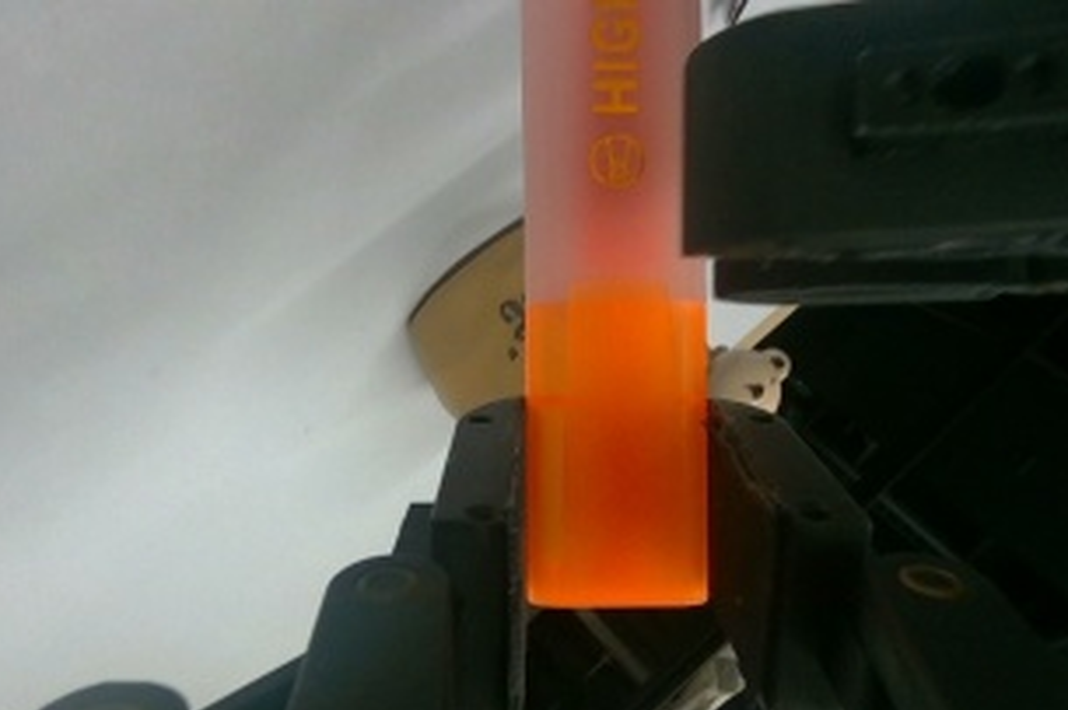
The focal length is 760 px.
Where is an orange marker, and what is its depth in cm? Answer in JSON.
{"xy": [614, 288], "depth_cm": 8.5}
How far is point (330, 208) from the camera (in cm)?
19.3
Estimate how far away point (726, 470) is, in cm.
8.0
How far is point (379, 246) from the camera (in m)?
0.215
